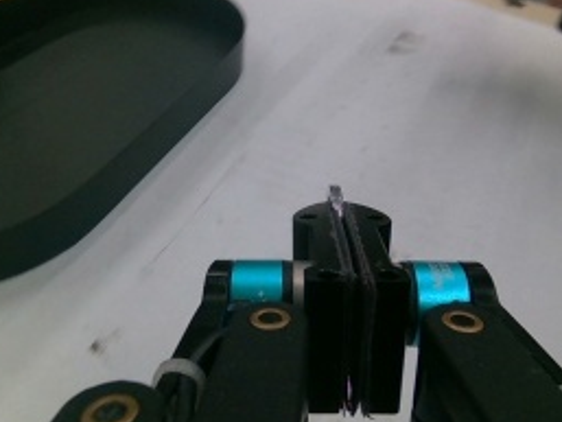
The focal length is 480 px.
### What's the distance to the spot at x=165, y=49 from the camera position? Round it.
14 inches

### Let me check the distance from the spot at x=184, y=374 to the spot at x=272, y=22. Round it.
15 inches

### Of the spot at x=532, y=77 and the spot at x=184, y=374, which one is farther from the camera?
the spot at x=532, y=77

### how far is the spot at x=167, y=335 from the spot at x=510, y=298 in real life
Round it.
7 inches

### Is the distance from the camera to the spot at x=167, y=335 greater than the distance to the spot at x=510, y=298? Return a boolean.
false

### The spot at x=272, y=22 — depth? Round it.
16 inches

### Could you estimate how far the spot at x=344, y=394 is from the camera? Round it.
3 inches

